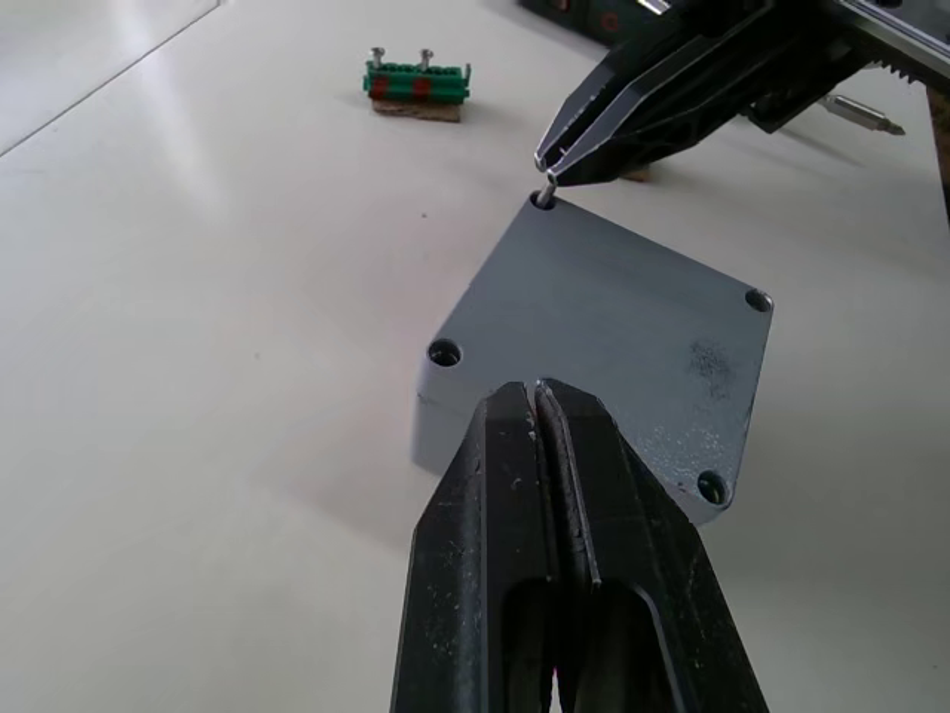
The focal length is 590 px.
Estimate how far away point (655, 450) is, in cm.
13.2
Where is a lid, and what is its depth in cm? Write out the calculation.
Pixel: (607, 349)
Edge pixels: (443, 325), (754, 390)
Apparent size = √((754 - 443)² + (390 - 325)²) = 318 px
True size ≈ 8.2 cm
Distance = focal length × true size / apparent size = 590 × 8.2 / 318 = 15.2 cm
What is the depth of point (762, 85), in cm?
14.8
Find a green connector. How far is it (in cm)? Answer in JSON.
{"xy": [420, 83], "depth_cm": 27.3}
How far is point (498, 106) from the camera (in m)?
0.295
